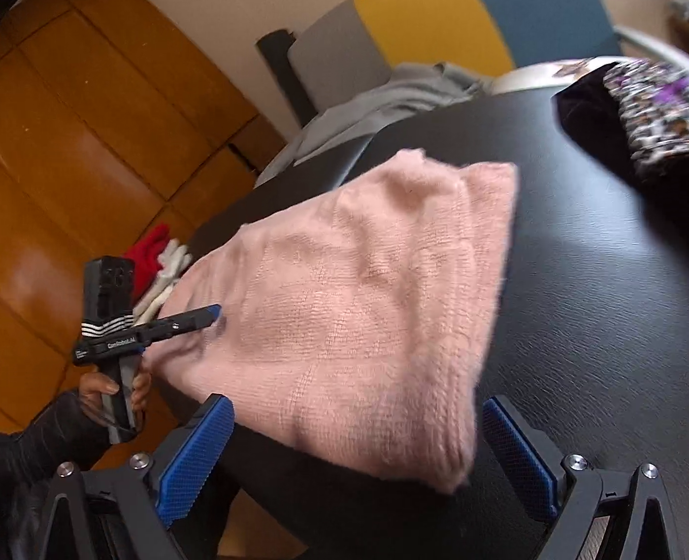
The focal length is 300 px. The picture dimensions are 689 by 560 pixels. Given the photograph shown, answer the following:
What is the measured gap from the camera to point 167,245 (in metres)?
0.628

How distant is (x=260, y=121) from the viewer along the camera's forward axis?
154.9cm

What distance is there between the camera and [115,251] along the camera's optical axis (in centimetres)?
104.1

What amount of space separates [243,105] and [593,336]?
184.1 centimetres

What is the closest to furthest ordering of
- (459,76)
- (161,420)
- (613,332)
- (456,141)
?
(613,332) → (456,141) → (459,76) → (161,420)

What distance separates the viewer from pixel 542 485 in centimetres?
5.6

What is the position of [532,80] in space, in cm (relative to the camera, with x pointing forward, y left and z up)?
(51.0, -43.5, 49.0)

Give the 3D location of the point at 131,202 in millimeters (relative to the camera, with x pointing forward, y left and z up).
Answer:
(1087, 944, 364)

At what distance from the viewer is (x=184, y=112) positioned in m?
1.237

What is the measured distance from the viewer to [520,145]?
265mm

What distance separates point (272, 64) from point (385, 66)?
0.569 metres

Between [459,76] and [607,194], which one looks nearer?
[607,194]

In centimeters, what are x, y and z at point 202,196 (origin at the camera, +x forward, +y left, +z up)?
(132.9, 68.3, 41.3)

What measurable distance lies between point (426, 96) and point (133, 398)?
0.877m

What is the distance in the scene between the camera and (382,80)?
2.985 ft

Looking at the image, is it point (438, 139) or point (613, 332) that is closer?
point (613, 332)

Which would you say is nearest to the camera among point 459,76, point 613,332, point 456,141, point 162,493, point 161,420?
point 162,493

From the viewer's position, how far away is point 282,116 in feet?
5.028

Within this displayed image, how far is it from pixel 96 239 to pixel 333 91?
45.13 inches

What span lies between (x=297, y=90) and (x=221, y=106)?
1.736ft

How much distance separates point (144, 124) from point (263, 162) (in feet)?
2.304

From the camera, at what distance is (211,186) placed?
135.9 cm

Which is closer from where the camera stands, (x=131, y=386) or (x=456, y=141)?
(x=131, y=386)
